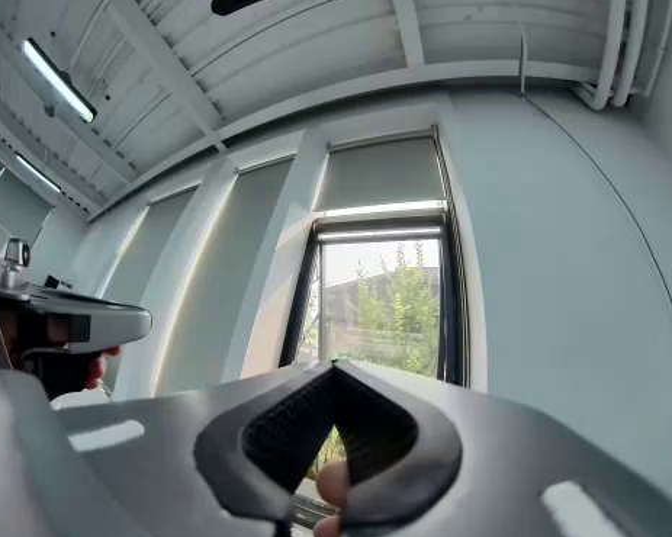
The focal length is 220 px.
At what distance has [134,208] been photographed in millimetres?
2470

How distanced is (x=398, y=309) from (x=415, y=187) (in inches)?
25.60

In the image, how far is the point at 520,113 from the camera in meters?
0.823

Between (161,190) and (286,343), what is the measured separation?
8.540 feet

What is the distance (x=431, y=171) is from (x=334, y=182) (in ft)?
1.900

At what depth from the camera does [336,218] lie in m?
1.205

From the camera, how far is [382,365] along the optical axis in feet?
3.698

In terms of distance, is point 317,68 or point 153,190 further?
point 153,190

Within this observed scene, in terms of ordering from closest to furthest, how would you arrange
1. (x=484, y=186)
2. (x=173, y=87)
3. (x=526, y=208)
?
(x=526, y=208)
(x=484, y=186)
(x=173, y=87)

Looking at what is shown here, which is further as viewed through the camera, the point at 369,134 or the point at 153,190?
the point at 153,190

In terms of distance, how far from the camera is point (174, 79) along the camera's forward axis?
1.143 m

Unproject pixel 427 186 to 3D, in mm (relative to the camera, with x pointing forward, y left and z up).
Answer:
(1054, -479, 423)

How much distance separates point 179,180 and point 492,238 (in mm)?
2722

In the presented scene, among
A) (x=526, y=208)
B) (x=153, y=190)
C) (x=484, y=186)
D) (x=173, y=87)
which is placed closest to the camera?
(x=526, y=208)

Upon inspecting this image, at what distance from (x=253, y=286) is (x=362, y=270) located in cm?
61.4

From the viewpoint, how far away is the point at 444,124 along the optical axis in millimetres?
943

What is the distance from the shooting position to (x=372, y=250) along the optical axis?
122.8 cm

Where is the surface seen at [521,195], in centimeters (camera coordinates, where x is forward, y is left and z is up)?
(64.6, -68.7, 25.9)

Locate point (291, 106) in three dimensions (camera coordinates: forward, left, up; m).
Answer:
(1.317, 0.319, 1.145)

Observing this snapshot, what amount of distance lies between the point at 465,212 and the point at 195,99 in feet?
6.996

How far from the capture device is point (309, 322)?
46.68 inches

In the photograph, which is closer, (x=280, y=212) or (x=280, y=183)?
(x=280, y=212)

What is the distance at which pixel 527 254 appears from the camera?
0.562m
